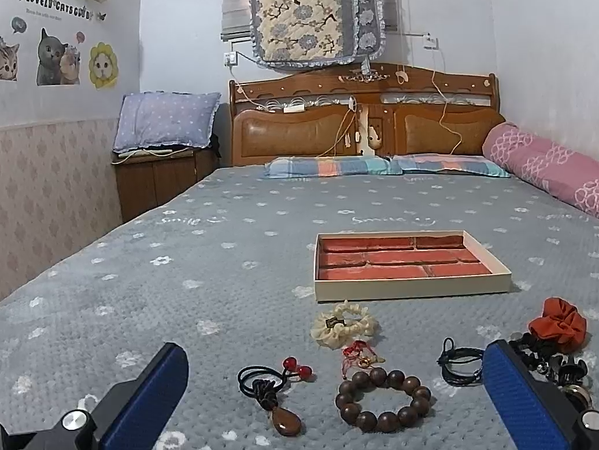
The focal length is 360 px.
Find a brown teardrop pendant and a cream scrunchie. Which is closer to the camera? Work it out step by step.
Brown teardrop pendant: pixel (286, 421), depth ~ 30.6 cm
Cream scrunchie: pixel (334, 335), depth ~ 44.5 cm
Comparison: 30.6 < 44.5
Closer to the camera: brown teardrop pendant
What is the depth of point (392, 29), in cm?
202.0
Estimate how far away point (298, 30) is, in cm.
197.9
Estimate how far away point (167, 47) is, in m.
2.072
